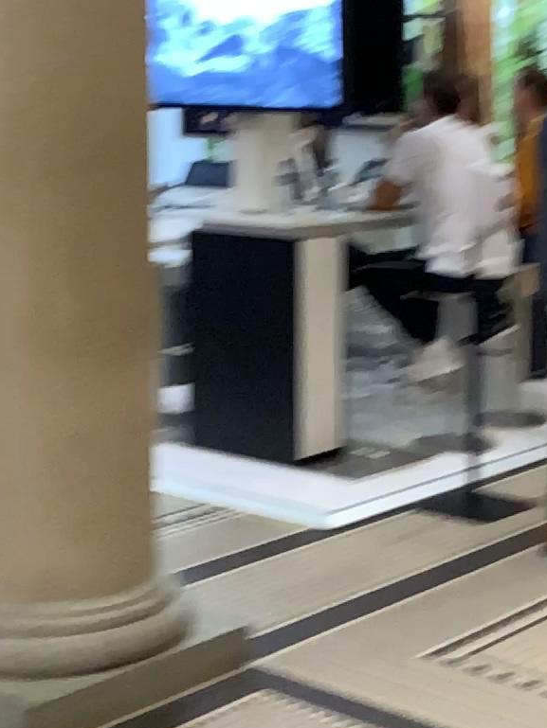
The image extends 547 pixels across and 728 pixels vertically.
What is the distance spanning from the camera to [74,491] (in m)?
3.75

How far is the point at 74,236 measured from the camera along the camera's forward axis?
3.65 m

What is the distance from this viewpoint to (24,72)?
3.51 m

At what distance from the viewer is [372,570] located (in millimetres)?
4814

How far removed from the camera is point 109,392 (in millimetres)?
3782

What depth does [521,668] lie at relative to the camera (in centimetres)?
402

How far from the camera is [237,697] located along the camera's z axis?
12.6 feet
